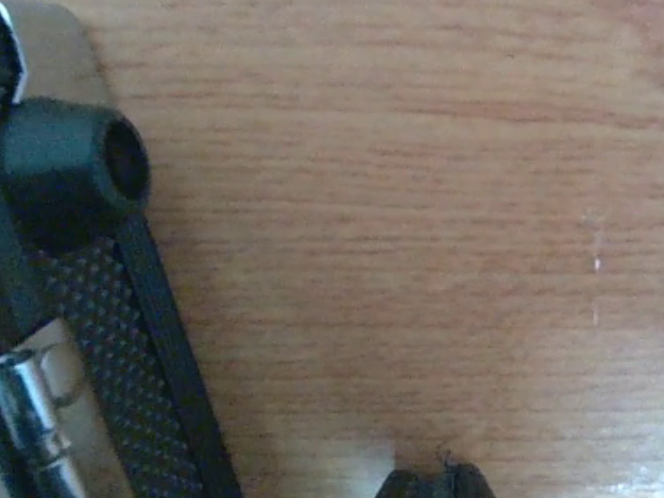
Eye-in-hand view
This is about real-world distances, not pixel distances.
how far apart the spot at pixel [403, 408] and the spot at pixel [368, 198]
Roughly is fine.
1 inch.
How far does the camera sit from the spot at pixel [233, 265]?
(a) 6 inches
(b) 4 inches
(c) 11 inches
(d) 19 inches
b
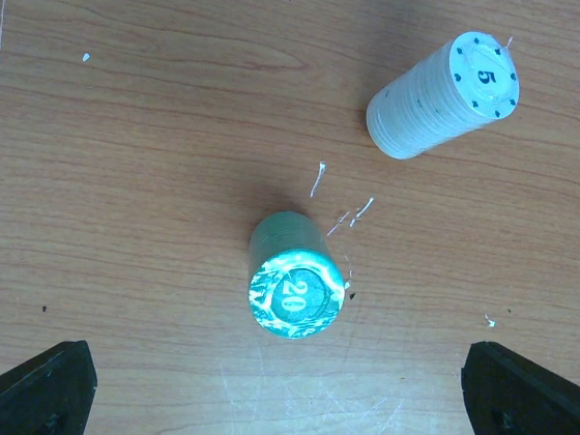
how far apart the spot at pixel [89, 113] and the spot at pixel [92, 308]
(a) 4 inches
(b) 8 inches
a
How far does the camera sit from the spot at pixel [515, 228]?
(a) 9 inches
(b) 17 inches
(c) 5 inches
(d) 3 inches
a
